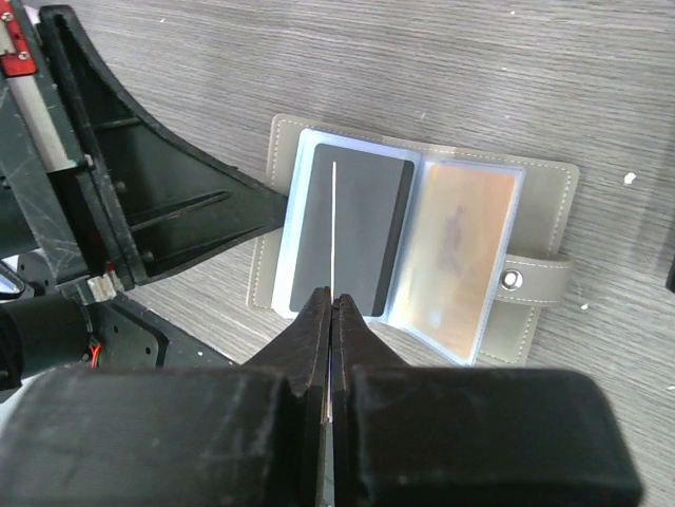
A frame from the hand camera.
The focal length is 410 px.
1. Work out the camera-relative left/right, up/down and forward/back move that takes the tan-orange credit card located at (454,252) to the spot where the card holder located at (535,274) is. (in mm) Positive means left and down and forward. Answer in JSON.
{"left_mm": -37, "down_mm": 10, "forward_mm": -4}
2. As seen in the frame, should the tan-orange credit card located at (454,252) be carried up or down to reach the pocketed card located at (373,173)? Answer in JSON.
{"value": "up"}
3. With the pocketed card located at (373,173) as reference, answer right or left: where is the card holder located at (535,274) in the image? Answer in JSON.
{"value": "right"}
